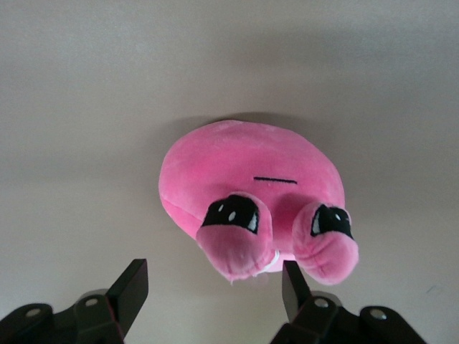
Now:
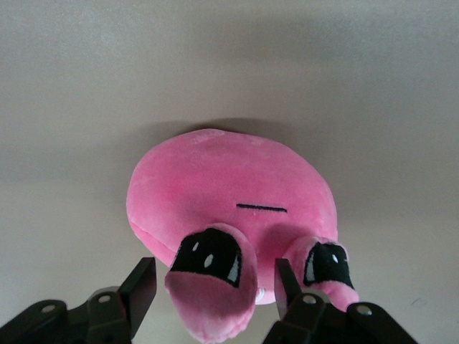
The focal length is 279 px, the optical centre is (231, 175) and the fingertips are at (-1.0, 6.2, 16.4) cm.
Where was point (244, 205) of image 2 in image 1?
[260, 178]
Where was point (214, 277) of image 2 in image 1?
[237, 226]
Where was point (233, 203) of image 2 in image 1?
[251, 177]
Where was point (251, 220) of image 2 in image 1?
[266, 190]
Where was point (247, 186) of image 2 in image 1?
[263, 163]
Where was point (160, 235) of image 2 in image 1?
[189, 207]
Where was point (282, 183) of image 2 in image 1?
[293, 160]
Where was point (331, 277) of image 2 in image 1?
[334, 229]
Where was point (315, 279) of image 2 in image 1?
[320, 231]
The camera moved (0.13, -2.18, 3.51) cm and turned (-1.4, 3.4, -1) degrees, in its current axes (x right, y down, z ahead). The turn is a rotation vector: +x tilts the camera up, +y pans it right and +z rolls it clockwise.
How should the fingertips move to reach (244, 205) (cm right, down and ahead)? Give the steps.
Same point in image 1: (260, 178)
Lens distortion: small
With the camera's turn undone = (260, 178) rotated by (1.4, -3.4, 1) degrees = (243, 172)
Shift in y = 172 − 205 = -33 px
Pixels from centre = 172 − 175 = -3 px
Depth = (focal length × move down − pixels from centre × move ahead) / shift = (279 × (-2.18) − (-3) × 3.51) / (-33) = (-608.22 − (-10.53)) / (-33) = -597.69 / (-33) = 18.1 cm
Right of the camera = (x − centre x) × depth / focal length = (244 − 231) × 18.1 / 279 = 0.8 cm
Down from the camera = (y − centre y) × depth / focal length = (205 − 175) × 18.1 / 279 = 1.9 cm
Offset = (right, down, depth) − fingertips = (0.8, 1.9, 18.1) − (-1.0, 6.2, 16.4) = (1.8, -4.3, 1.7) cm
Between the fingers? no
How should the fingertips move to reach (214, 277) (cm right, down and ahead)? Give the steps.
Same point in image 1: (237, 226)
Lens distortion: small
With the camera's turn undone = (237, 226) rotated by (1.4, -3.4, 1) degrees = (220, 219)
Shift in y = 219 − 277 = -58 px
Pixels from centre = 219 − 175 = 44 px
Depth = (focal length × move down − pixels from centre × move ahead) / shift = (279 × (-2.18) − 44 × 3.51) / (-58) = (-608.22 − 154.44) / (-58) = -762.66 / (-58) = 13.1 cm
Right of the camera = (x − centre x) × depth / focal length = (214 − 231) × 13.1 / 279 = -0.8 cm
Down from the camera = (y − centre y) × depth / focal length = (277 − 175) × 13.1 / 279 = 4.8 cm
Offset = (right, down, depth) − fingertips = (-0.8, 4.8, 13.1) − (-1.0, 6.2, 16.4) = (0.2, -1.4, -3.3) cm
Between the fingers? maybe
